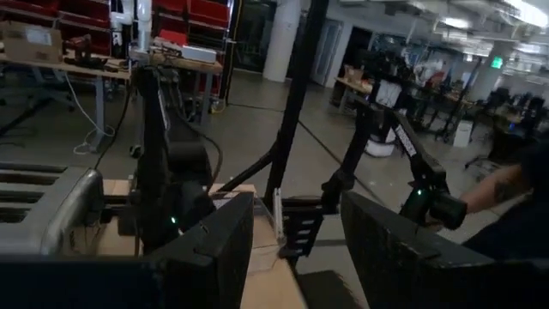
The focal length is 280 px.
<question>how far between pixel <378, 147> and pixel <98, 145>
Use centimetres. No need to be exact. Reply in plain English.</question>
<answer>The distance is about 381 cm.</answer>
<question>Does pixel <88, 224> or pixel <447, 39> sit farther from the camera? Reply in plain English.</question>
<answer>The farther one is pixel <447, 39>.</answer>
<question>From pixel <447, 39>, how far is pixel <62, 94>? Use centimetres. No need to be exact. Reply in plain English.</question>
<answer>Best guess: 635 cm.</answer>
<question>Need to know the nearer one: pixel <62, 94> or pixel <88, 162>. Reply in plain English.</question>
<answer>Pixel <88, 162>, I think.</answer>
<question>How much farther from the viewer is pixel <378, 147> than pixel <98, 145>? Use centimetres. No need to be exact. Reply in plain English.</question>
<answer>I'd say 162 cm.</answer>
